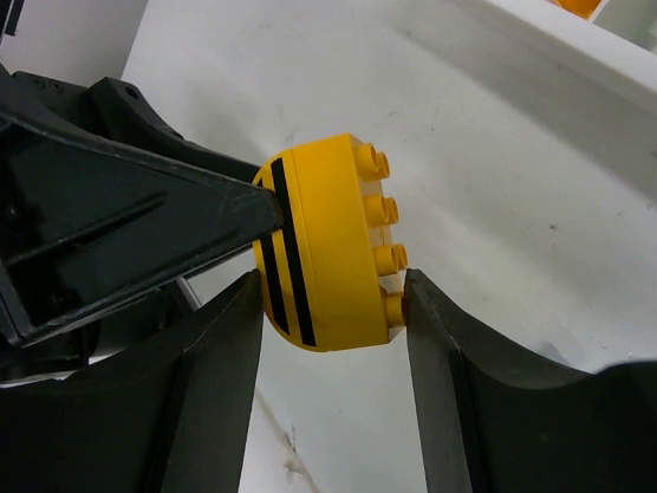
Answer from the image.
Query: From where this photo was taken, how far away is the yellow-orange lego @ <330, 267>? (Unit: cm) Roughly is fine.
Result: around 14 cm
Query: How wide is the yellow-orange lego @ <330, 267>, so I know how far to open the claw? (Unit: cm) Roughly is fine.
Result: around 4 cm
Query: Please, the length of the yellow-orange lego @ <330, 267>? (Unit: cm) Roughly is fine.
Result: around 6 cm
